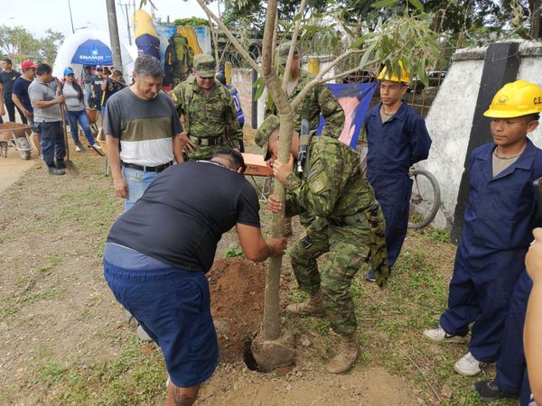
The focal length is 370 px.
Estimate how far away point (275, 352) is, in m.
2.592
